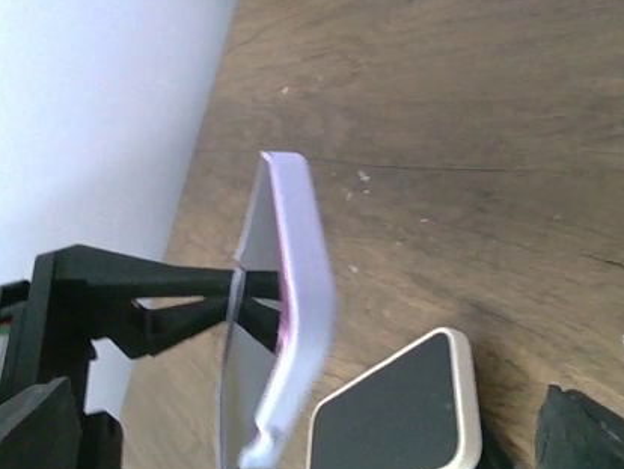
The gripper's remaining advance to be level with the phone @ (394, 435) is 16.6 cm.
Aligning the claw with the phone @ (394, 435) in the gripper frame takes 4.2 cm to the right and 17.2 cm down.
